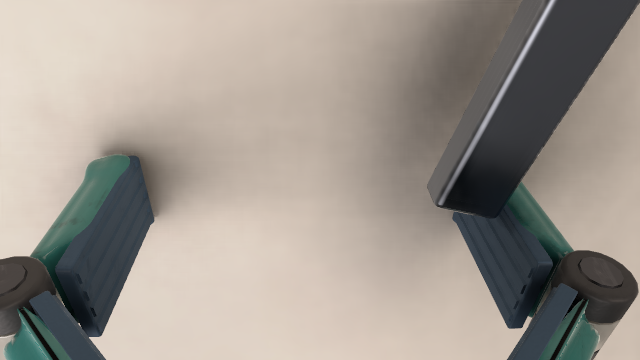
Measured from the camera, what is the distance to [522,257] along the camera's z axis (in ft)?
0.332

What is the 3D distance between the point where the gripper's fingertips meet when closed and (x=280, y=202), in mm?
10

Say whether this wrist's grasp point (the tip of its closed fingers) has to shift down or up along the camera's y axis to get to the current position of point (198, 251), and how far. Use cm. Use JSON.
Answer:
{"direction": "down", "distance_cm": 2.2}

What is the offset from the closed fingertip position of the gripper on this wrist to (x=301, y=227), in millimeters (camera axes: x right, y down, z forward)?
(-2, 14, 9)

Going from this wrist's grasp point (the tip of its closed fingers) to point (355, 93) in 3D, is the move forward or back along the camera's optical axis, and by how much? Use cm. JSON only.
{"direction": "back", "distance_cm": 1.8}

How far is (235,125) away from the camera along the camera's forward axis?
4.82 inches

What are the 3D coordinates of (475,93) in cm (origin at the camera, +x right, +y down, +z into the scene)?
(3.5, -1.9, 9.8)

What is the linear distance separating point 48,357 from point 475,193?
0.093 metres

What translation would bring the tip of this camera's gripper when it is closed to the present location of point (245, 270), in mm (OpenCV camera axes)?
(-22, 30, 20)

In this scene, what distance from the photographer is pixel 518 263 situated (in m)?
0.104

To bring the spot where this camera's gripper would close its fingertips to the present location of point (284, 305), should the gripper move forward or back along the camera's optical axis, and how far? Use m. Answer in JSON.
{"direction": "forward", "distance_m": 0.032}

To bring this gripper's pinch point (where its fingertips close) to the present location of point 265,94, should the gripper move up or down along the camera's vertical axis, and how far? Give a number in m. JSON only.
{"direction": "up", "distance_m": 0.025}

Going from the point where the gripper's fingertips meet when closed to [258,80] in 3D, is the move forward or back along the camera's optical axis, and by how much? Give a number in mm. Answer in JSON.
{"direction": "back", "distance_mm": 21}

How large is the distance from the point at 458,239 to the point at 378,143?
5.0cm

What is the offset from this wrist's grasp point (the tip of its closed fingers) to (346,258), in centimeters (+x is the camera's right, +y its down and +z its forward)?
(1.4, 2.6, 1.8)

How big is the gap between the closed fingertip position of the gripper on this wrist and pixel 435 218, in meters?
0.045

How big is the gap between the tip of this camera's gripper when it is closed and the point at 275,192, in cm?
1.0

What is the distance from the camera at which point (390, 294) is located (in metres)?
0.167

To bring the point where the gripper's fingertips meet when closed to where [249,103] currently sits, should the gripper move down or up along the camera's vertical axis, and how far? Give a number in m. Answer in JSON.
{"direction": "up", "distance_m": 0.023}

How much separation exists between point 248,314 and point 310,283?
0.096 ft
